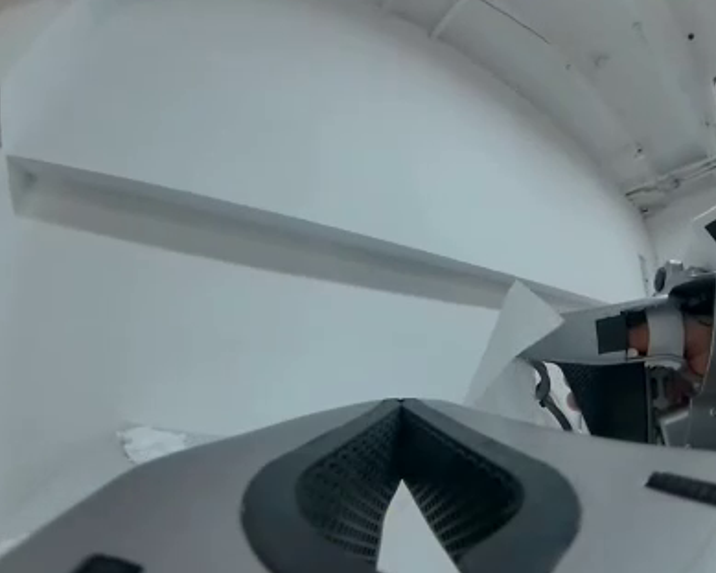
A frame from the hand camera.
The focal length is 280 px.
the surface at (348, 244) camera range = 1.06 m
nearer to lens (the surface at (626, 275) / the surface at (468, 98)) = the surface at (468, 98)
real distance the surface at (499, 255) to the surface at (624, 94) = 2.25 m
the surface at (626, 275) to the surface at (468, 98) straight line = 2.30 m
